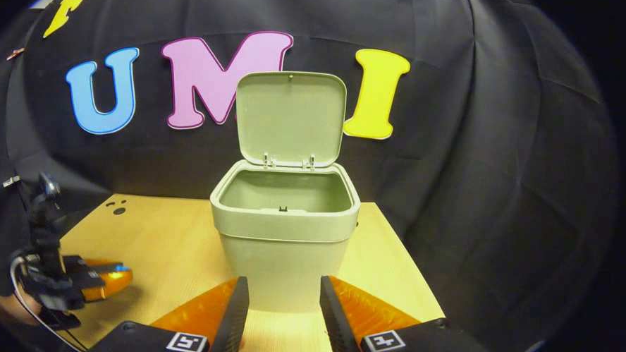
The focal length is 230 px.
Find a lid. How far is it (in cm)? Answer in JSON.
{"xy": [290, 101], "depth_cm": 37.0}
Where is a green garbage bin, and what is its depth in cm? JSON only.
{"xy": [283, 197], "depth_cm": 49.5}
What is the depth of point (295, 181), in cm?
46.5
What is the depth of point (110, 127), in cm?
55.6
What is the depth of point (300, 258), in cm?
28.9
